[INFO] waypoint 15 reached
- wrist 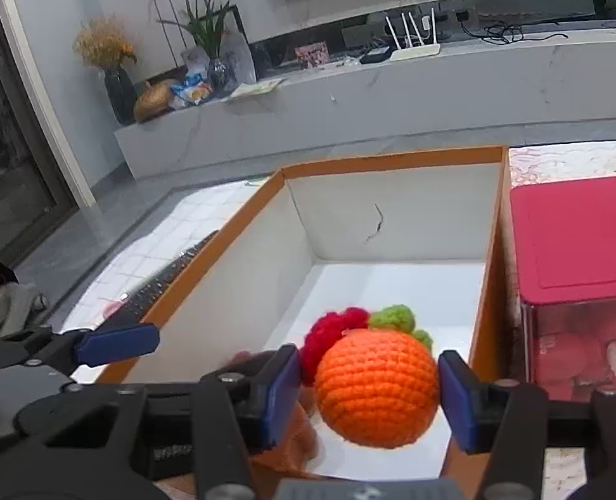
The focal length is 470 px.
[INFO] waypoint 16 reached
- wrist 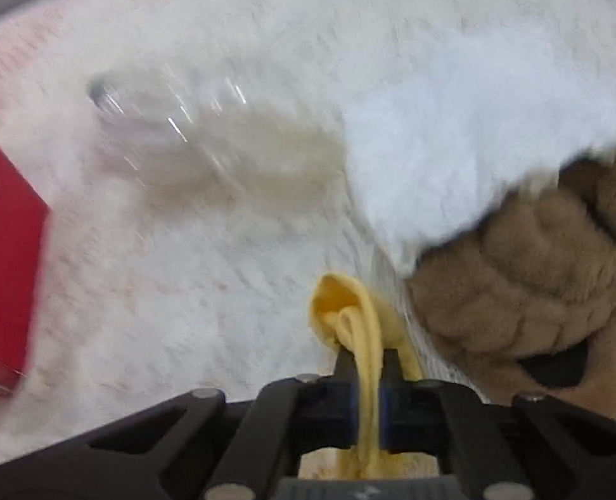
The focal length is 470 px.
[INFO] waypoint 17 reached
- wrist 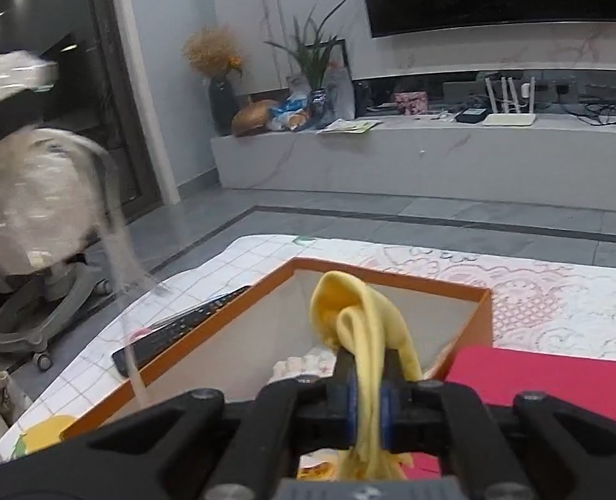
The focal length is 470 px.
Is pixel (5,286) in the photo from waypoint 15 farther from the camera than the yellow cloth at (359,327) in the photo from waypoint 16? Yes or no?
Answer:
yes
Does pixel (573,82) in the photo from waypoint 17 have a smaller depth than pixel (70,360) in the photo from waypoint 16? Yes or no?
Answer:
no
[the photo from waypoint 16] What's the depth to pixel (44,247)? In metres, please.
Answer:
0.23 meters
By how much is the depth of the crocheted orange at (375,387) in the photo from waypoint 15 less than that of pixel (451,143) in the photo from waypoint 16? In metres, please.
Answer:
0.05 meters
